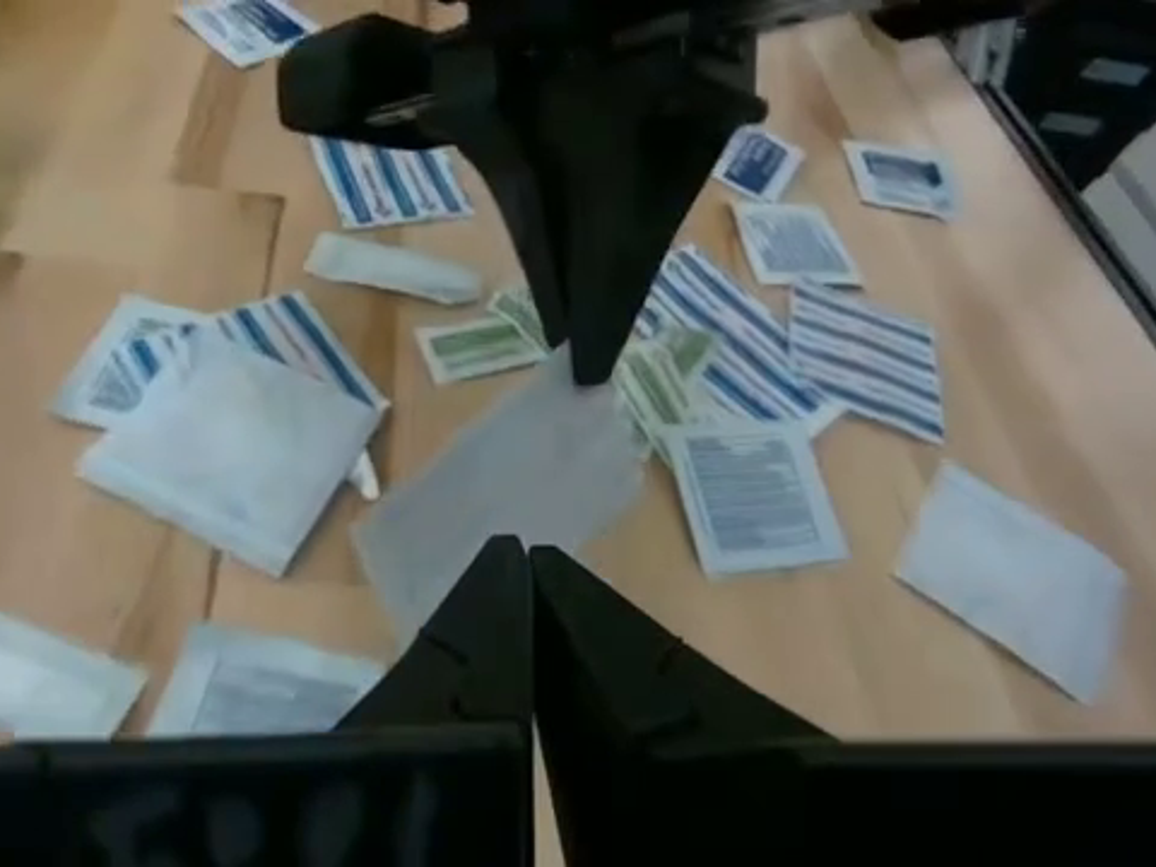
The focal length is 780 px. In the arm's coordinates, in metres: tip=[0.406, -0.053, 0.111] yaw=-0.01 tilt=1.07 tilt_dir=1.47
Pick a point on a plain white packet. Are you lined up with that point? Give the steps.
Plain white packet: at (229, 456)
Where the gripper would land if it went straight down: (440, 782)
Gap right in the picture ≈ -0.063 m
Gap up in the picture ≈ 0.081 m
Picture right, in the arm's axes = (cos(yaw), sin(yaw)) = (cos(-0.01), sin(-0.01)) = (1.000, -0.010)
Picture up, in the arm's axes = (-sin(yaw), cos(yaw)) = (0.010, 1.000)
Move = gap right * picture right + gap up * picture up = -0.063 * (1.000, -0.010) + 0.081 * (0.010, 1.000) = (-0.062, 0.082) m
New position = tip + move = (0.406, -0.053) + (-0.062, 0.082) = (0.344, 0.029) m
Distance to move = sqrt((-0.062)^2 + 0.082^2) = 0.103 m
Lined up (within 0.02 m)? 0.103 >= 0.02, so no
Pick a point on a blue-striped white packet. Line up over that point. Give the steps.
Blue-striped white packet: at (860, 350)
Where the gripper would land if it went straight down: (440, 782)
Gap right in the picture ≈ 0.151 m
Gap up in the picture ≈ 0.158 m
Picture right, in the arm's axes = (cos(yaw), sin(yaw)) = (cos(-0.01), sin(-0.01)) = (1.000, -0.010)
Picture up, in the arm's axes = (-sin(yaw), cos(yaw)) = (0.010, 1.000)
Move = gap right * picture right + gap up * picture up = 0.151 * (1.000, -0.010) + 0.158 * (0.010, 1.000) = (0.153, 0.156) m
New position = tip + move = (0.406, -0.053) + (0.153, 0.156) = (0.559, 0.103) m
Distance to move = sqrt(0.153^2 + 0.156^2) = 0.219 m
Lined up before moving (within 0.02 m)? 0.219 >= 0.02, so no
